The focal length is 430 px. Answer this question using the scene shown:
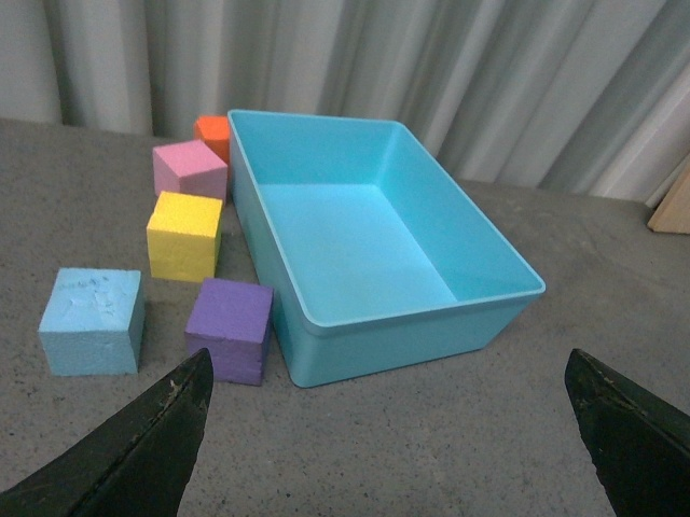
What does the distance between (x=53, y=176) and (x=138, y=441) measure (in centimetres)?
53.1

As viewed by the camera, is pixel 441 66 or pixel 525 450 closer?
pixel 525 450

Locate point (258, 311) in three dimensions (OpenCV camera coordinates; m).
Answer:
(-0.068, 0.037, 0.335)

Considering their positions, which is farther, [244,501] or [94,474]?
[244,501]

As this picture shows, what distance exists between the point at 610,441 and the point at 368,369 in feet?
0.99

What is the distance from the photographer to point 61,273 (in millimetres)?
324

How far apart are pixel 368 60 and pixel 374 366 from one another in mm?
468

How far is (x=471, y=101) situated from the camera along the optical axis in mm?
691

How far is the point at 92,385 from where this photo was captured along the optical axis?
1.068 ft

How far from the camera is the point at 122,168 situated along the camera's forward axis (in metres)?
0.53

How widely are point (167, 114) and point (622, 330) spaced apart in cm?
69.0

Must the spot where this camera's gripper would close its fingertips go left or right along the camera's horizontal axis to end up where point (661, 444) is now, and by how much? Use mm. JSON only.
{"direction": "right", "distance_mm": 46}

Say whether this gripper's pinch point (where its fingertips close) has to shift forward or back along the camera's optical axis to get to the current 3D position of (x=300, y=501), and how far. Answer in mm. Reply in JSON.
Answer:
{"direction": "forward", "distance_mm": 200}

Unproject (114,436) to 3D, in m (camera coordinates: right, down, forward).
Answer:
(-0.038, 0.028, 0.069)

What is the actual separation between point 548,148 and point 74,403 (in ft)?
2.50

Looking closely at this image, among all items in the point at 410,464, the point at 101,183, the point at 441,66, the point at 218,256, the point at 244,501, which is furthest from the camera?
the point at 441,66

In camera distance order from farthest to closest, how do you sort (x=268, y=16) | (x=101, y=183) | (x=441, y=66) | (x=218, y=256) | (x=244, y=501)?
(x=441, y=66), (x=268, y=16), (x=101, y=183), (x=218, y=256), (x=244, y=501)

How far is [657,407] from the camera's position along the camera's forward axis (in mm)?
77

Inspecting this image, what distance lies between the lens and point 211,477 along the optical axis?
297 millimetres

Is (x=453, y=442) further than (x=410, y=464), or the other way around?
(x=453, y=442)

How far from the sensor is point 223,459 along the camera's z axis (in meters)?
0.31

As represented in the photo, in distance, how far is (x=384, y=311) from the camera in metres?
0.46

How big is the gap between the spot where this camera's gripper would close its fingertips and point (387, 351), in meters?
0.27

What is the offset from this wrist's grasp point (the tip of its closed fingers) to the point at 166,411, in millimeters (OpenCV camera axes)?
(-40, 4, -24)

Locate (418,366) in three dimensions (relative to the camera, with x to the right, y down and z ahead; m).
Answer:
(0.071, 0.100, 0.414)

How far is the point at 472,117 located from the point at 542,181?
0.691 feet

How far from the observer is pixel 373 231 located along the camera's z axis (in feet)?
1.83
